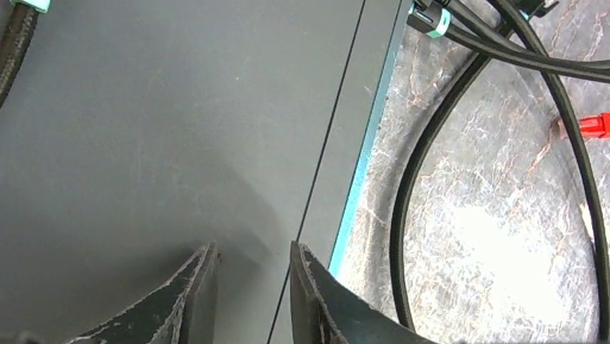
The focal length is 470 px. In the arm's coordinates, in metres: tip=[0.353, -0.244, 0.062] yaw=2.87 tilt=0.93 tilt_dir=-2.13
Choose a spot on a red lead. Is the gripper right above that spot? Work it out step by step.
Red lead: pixel (598, 125)
Spot straight below the gripper: (241, 251)
Offset right in the picture ≈ 0.231 m
Offset up in the picture ≈ 0.059 m
Picture right, in the arm's axes = (cos(yaw), sin(yaw)) = (cos(2.87), sin(2.87)) = (-0.963, 0.268)
Picture up, in the arm's axes = (-sin(yaw), cos(yaw)) = (-0.268, -0.963)
Move = offset right · picture right + offset up · picture up = 0.231 · (-0.963, 0.268) + 0.059 · (-0.268, -0.963) = (-0.238, 0.005) m
New position = tip + move = (0.353, -0.244) + (-0.238, 0.005) = (0.115, -0.239) m
Length of the move = √((-0.238)² + 0.005²) = 0.238 m
Lined up (within 0.02 m)? 0.238 ≥ 0.02, so no
